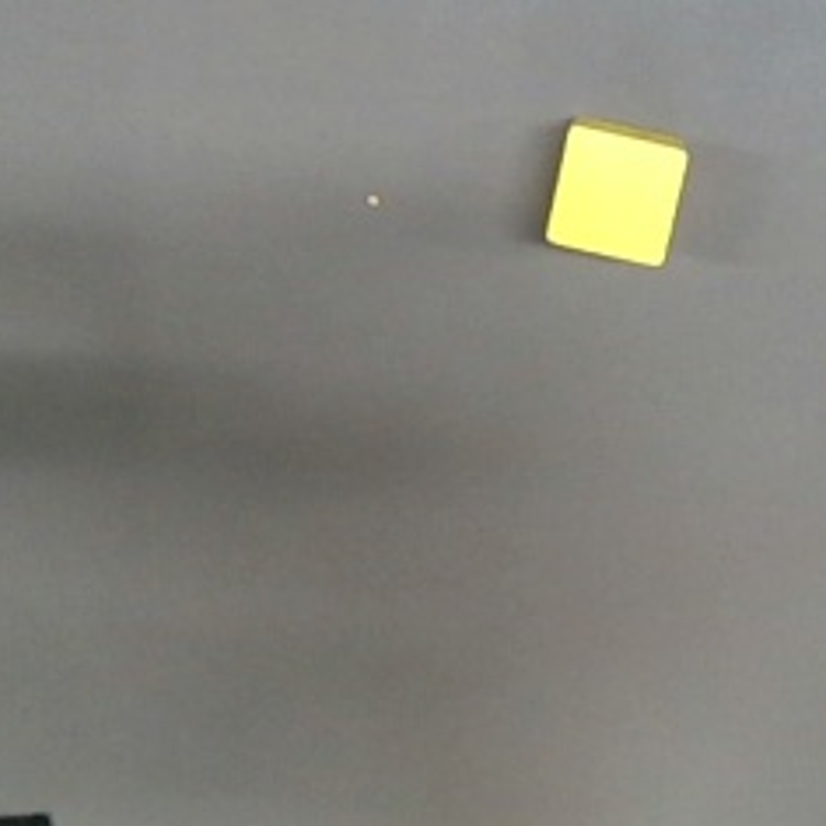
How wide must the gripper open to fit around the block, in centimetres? It measures about 5.4 centimetres.
